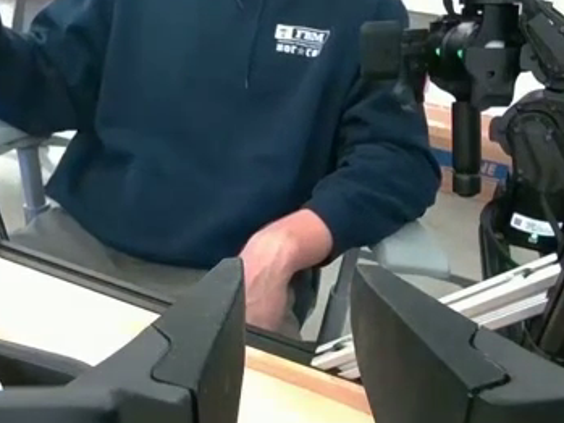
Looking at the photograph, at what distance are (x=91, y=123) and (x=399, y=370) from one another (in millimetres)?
770

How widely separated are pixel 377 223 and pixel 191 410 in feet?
2.105

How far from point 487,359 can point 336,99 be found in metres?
0.650

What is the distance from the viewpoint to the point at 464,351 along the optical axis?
0.225ft

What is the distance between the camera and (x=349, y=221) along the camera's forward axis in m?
0.663

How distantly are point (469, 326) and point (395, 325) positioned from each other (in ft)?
0.035

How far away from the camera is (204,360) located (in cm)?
6.5

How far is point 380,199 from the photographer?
67.8 cm

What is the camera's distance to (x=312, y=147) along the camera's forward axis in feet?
2.297

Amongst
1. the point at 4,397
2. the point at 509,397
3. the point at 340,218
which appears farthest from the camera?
the point at 340,218

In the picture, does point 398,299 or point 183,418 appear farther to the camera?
point 398,299

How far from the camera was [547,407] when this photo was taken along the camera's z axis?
0.158ft

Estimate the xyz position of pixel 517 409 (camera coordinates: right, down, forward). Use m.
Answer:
(0.023, 0.019, 0.053)

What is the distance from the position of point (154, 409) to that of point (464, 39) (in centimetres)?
43.1

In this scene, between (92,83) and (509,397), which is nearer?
(509,397)

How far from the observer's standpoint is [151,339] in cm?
7.0

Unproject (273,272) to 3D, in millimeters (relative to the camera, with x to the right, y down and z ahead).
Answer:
(-10, 68, 596)

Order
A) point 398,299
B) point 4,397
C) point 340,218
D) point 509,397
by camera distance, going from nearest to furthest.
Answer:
point 4,397 → point 509,397 → point 398,299 → point 340,218

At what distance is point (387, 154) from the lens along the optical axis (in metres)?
0.685

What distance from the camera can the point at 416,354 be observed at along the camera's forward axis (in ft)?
0.245

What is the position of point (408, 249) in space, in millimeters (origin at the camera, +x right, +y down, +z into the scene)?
(176, 53, 750)

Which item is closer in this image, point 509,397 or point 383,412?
point 509,397
